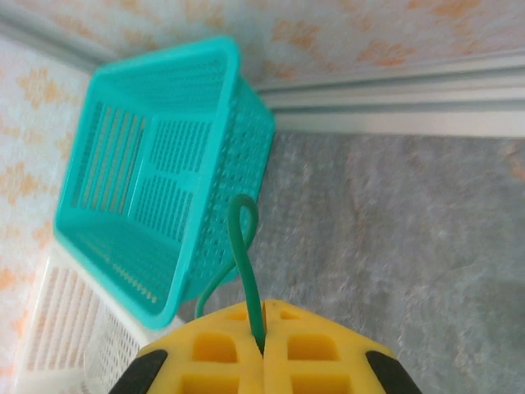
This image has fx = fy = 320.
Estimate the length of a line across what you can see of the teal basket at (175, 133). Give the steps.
Real size ≈ 25.6 cm
Edges: (130, 310), (198, 43)
Size in pixels = √((198 - 130)² + (310 - 43)²) = 276 px
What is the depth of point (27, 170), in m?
0.471
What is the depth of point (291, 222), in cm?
32.4
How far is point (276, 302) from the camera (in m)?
0.088
